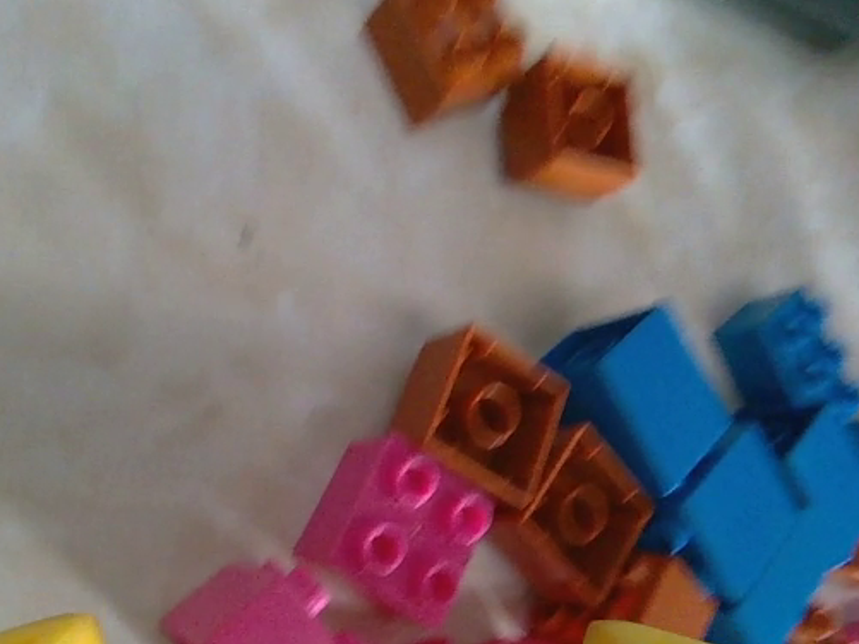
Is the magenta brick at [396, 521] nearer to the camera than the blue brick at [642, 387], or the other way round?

In the comparison between the blue brick at [642, 387] and the magenta brick at [396, 521], the closer to the camera is the magenta brick.

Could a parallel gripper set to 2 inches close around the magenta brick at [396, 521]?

Yes.

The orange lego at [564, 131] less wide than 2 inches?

Yes.

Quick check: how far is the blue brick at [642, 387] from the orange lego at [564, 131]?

distance from the blue brick at [642, 387] to the orange lego at [564, 131] is roughly 3 inches

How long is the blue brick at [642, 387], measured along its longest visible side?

The true length of the blue brick at [642, 387], not its pixel size, is 2 inches.

